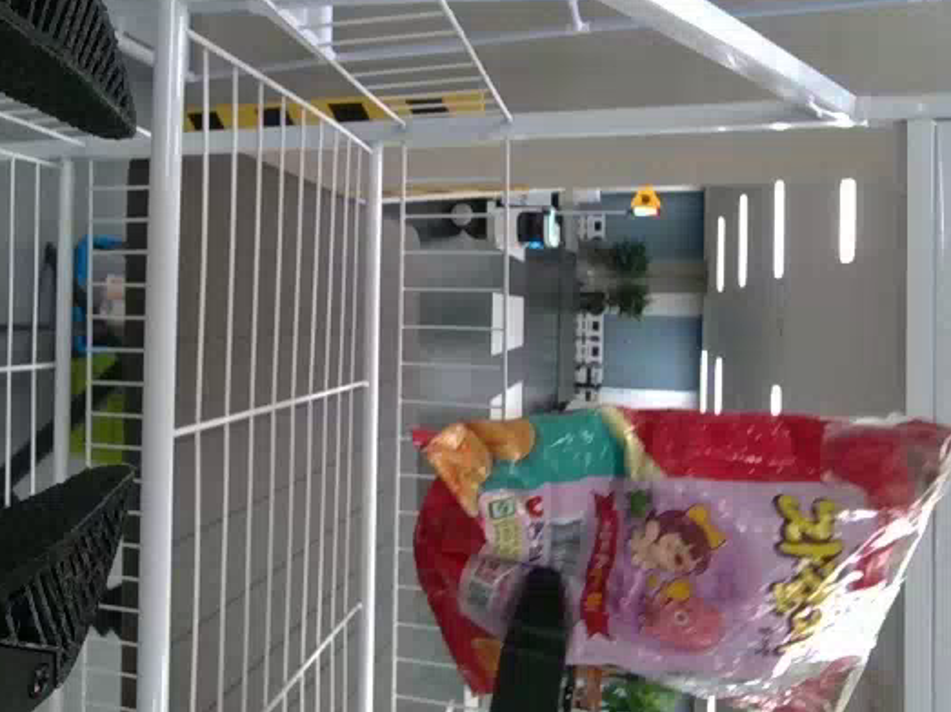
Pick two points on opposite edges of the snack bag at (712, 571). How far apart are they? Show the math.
Physical size ≈ 21.5 cm
Opposite edges: (416, 561), (903, 578)
Size in the image = √((903 − 416)² + (578 − 561)²) = 487 px
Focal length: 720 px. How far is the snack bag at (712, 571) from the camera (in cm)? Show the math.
Depth = focal length × physical size ÷ size in the image = 720 × 21.5 ÷ 487 = 31.8 cm
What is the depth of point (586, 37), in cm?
147.5
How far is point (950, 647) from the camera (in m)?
0.42
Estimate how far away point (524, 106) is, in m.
1.52
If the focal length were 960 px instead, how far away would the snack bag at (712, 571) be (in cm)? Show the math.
Depth = focal length × physical size ÷ size in the image = 960 × 21.5 ÷ 487 = 42.4 cm
